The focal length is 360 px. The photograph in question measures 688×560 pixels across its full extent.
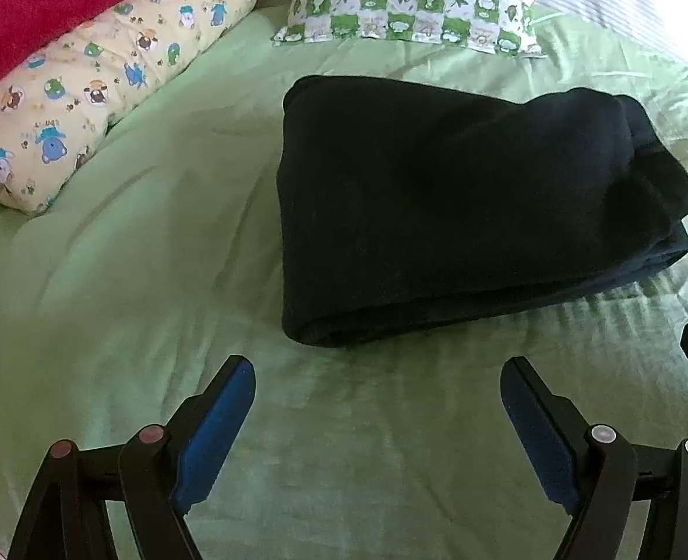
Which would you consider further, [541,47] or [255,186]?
[541,47]

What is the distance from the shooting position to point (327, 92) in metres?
0.17

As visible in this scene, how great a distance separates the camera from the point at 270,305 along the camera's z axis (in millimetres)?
177

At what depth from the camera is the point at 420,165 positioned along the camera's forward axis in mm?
149

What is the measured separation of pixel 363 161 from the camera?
15.0 cm

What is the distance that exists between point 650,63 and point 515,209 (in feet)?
1.74

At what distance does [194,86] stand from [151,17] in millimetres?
122

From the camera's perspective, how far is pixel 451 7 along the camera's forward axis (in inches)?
12.80

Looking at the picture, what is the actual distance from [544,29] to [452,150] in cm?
41.5

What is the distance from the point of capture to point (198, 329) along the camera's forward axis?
0.559 feet

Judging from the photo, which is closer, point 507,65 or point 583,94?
point 583,94

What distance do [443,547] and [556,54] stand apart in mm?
521

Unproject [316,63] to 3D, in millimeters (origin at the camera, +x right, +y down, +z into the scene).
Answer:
(-36, -241, 346)

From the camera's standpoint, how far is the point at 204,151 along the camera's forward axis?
26.2 cm

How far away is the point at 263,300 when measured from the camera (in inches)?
7.06

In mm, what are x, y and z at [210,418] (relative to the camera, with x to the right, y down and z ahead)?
(-35, 36, 82)

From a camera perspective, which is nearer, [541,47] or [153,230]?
[153,230]
